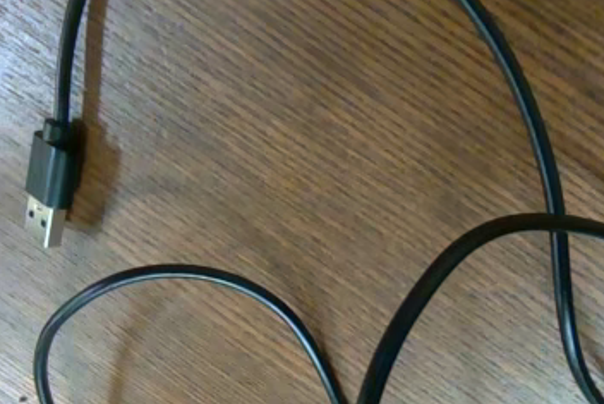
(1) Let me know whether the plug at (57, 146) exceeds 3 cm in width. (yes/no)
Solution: No
